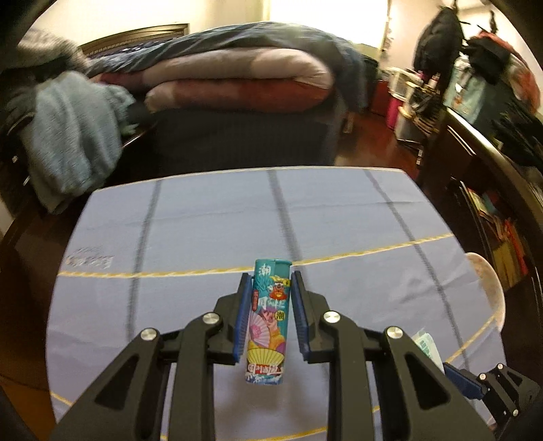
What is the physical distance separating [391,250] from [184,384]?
0.240 m

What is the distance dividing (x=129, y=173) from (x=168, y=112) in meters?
0.237

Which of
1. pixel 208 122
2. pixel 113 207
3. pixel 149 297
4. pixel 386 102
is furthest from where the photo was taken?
pixel 386 102

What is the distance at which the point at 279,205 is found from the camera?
25.1 centimetres

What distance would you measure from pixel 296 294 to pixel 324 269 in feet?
0.348

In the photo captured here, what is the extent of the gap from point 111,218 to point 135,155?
463mm

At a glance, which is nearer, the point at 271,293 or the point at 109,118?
the point at 271,293

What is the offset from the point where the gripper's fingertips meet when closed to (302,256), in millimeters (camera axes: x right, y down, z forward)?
(30, -3, 75)

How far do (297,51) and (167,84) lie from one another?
0.387 metres

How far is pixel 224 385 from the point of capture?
12.2 centimetres

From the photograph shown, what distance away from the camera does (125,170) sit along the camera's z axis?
532mm

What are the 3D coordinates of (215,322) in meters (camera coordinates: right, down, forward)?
(-0.023, 0.039, 0.075)

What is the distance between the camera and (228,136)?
509 millimetres

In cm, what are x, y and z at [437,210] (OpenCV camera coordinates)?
(90.6, -7.9, 87.6)

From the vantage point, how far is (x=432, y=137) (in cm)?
119.7

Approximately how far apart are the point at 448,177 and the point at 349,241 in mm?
1069

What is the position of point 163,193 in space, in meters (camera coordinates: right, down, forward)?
(-0.147, -0.042, 0.252)

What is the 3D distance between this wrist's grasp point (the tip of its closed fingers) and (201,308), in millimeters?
79

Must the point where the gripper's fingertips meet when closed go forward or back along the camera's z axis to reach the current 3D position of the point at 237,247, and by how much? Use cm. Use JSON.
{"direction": "forward", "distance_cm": 7.7}

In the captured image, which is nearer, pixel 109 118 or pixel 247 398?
pixel 247 398

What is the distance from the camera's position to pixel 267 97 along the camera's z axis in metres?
0.407

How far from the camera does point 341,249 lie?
0.704 feet

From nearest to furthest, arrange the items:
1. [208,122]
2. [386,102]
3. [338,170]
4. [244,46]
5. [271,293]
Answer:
[271,293] < [338,170] < [244,46] < [208,122] < [386,102]

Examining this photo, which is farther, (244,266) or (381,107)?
(381,107)

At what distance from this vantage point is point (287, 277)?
118 millimetres

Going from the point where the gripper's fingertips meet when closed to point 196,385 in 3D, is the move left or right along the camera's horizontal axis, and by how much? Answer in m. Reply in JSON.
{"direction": "left", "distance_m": 0.022}

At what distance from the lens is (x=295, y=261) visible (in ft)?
0.662
